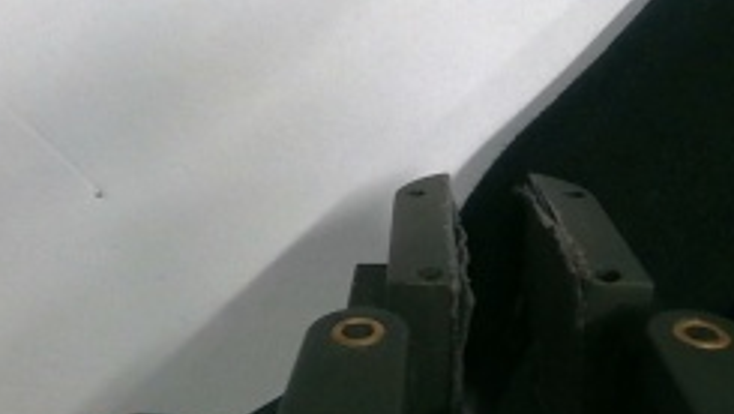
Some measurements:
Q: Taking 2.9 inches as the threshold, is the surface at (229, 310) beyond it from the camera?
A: yes
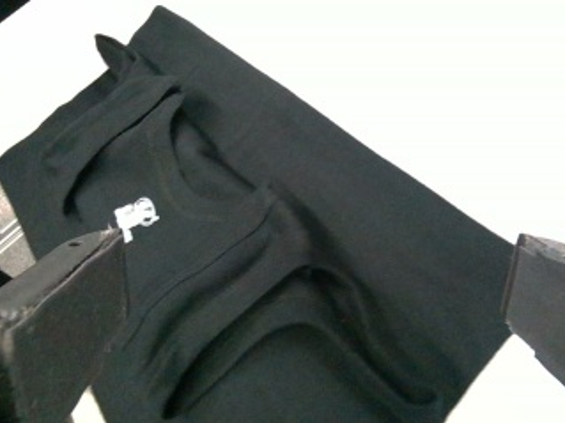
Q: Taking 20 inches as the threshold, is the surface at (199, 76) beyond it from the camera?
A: no
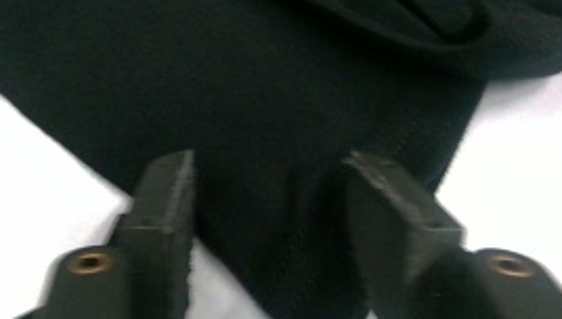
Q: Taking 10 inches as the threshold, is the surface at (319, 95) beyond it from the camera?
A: no
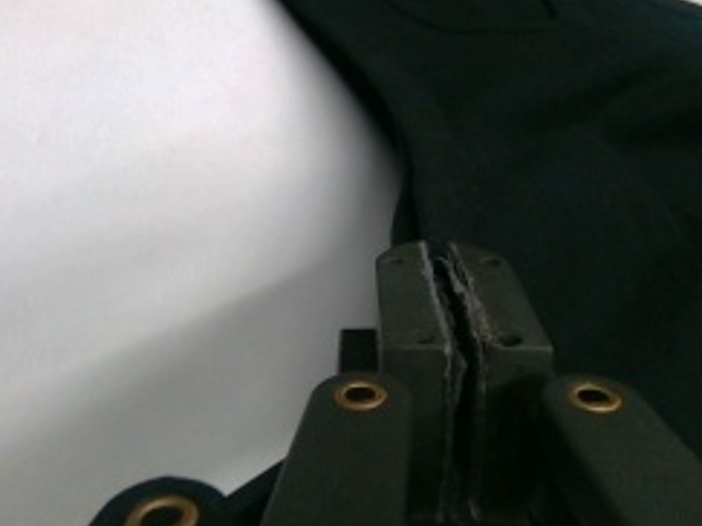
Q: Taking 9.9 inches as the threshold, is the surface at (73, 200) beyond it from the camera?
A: no
